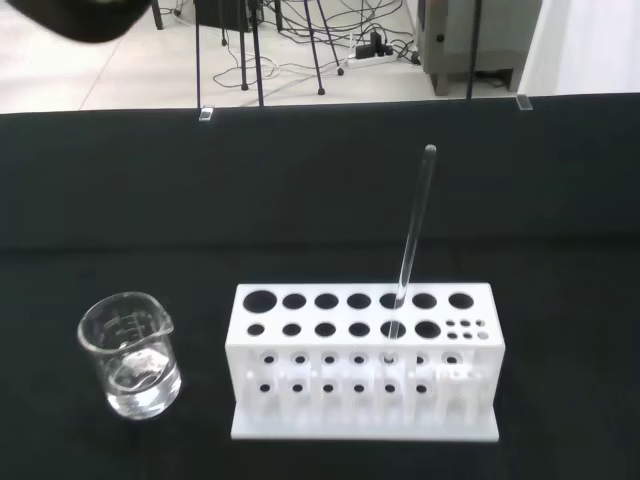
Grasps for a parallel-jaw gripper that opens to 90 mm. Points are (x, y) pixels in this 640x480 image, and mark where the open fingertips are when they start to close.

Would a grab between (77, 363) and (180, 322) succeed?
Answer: Yes

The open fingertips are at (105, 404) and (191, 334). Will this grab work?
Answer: No

